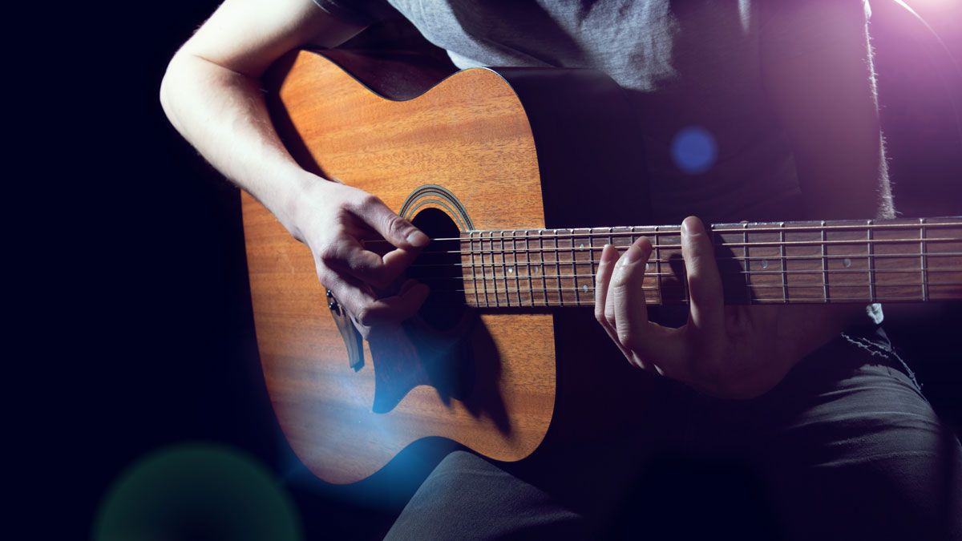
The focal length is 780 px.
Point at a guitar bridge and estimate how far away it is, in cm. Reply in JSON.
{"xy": [347, 332], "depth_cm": 75.4}
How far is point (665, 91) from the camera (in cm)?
64.0
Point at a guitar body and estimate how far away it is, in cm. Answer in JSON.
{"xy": [447, 195], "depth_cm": 65.6}
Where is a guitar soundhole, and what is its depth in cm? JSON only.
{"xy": [439, 269], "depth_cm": 65.7}
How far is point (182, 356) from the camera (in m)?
1.008
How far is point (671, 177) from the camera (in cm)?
67.4
